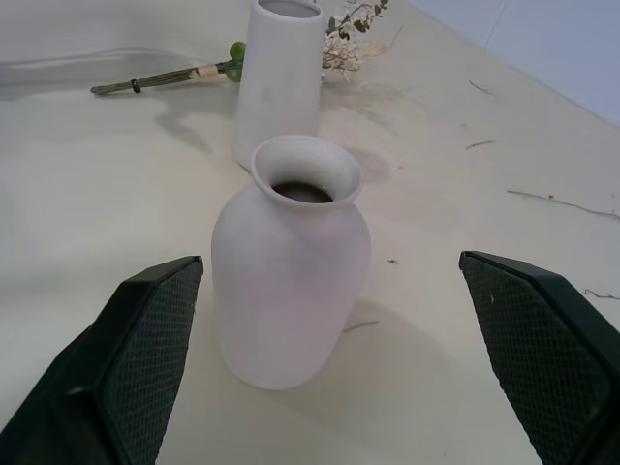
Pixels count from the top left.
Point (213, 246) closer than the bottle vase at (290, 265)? no
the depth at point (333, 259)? 16 centimetres
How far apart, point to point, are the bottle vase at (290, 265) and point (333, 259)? 2 centimetres
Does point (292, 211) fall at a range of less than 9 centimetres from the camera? no
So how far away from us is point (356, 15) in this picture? 41 centimetres
